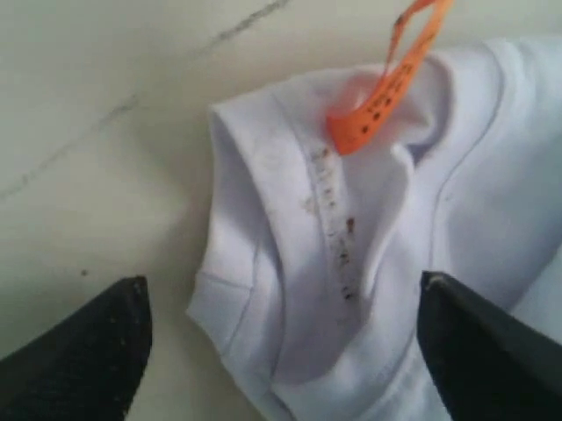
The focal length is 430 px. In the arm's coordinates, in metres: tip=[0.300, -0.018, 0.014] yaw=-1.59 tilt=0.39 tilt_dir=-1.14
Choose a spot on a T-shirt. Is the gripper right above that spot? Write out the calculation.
T-shirt: pixel (290, 290)
Spot straight below the gripper: (267, 285)
Offset right in the picture: about 0.007 m
Offset up in the picture: about -0.001 m
Picture right, in the arm's axes = (cos(yaw), sin(yaw)) = (cos(-1.59), sin(-1.59)) = (-0.019, -1.000)
Picture up, in the arm's axes = (-sin(yaw), cos(yaw)) = (1.000, -0.019)
Move = offset right * picture right + offset up * picture up = 0.007 * (-0.019, -1.000) + (-0.001) * (1.000, -0.019) = (-0.001, -0.007) m
New position = tip + move = (0.300, -0.018) + (-0.001, -0.007) = (0.299, -0.025) m
Distance to move = sqrt((-0.001)^2 + (-0.007)^2) = 0.007 m
Lined up (within 0.02 m)? 0.007 < 0.02, so yes
